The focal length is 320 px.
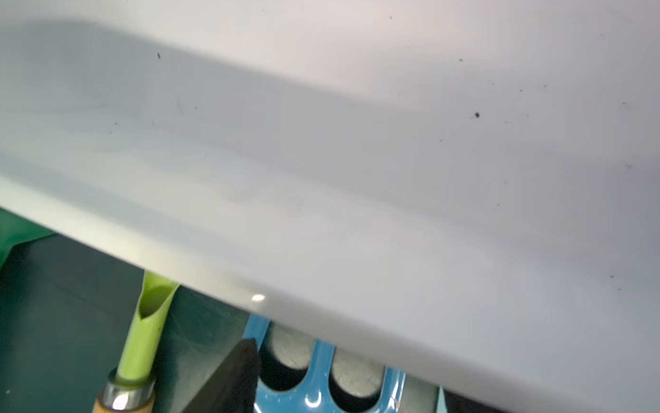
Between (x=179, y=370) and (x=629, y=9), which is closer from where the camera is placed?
(x=629, y=9)

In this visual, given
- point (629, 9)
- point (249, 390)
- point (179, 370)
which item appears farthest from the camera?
point (179, 370)

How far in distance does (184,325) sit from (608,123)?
20.1cm

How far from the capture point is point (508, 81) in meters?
0.13

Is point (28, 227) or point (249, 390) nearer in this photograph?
point (249, 390)

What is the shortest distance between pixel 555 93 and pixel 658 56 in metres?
0.04

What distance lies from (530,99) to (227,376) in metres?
0.14

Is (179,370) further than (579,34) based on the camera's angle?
Yes

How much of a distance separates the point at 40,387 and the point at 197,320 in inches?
3.53

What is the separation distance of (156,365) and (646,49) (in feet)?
0.81

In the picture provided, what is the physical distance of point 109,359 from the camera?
0.17 m

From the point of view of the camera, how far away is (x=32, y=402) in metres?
0.17

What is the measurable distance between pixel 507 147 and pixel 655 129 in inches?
2.20

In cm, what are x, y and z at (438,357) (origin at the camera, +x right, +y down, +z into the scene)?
(2.6, 3.3, 7.8)

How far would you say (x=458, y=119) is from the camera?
0.428 feet

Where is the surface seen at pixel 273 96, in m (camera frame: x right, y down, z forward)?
(-0.025, -0.046, 0.141)

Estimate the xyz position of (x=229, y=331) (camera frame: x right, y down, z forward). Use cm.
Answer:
(-4.7, 5.4, 15.5)

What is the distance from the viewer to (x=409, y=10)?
0.13 metres

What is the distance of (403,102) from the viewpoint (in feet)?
0.44

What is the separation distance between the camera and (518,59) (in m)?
0.13

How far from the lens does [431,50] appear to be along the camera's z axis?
0.13 meters

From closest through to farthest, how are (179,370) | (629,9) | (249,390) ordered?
(249,390)
(629,9)
(179,370)

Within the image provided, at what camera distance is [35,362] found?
6.74 inches
